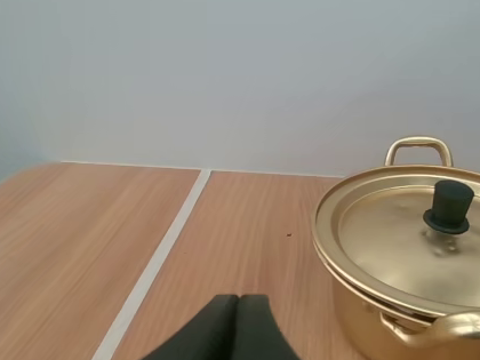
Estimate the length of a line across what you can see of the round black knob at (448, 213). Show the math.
Physical span: about 3.3 cm
Edges: (441, 232), (461, 182)
Span in the image = sqrt((461 - 441)^2 + (232 - 182)^2) = 54 px
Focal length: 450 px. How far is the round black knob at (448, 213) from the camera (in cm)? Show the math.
Depth = focal length * physical span / span in the image = 450 * 3.3 / 54 = 27.5 cm
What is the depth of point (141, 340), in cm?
29.2
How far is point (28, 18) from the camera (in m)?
0.442
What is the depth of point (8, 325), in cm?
30.0
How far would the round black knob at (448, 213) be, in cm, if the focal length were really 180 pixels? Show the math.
Depth = focal length * physical span / span in the image = 180 * 3.3 / 54 = 11.0 cm
